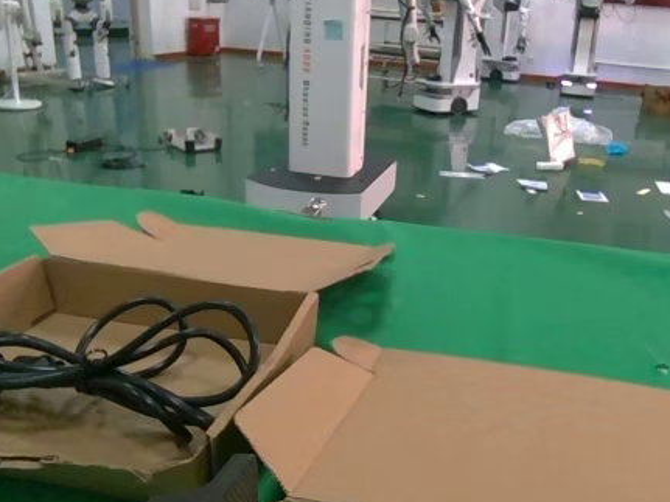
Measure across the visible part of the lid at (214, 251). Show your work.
Physical size ≈ 31.3 cm
Edge pixels: (35, 227), (364, 271)
Size in pixels = √((364 - 35)² + (271 - 227)²) = 332 px
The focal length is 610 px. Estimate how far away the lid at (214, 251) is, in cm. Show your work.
Distance from the camera = focal length × physical size / size in pixels = 610 × 31.3 / 332 = 57.5 cm
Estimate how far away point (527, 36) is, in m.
6.680
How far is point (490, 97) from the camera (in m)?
6.572
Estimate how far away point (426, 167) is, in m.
3.947
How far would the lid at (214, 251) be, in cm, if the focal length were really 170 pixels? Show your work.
Distance from the camera = focal length × physical size / size in pixels = 170 × 31.3 / 332 = 16.0 cm
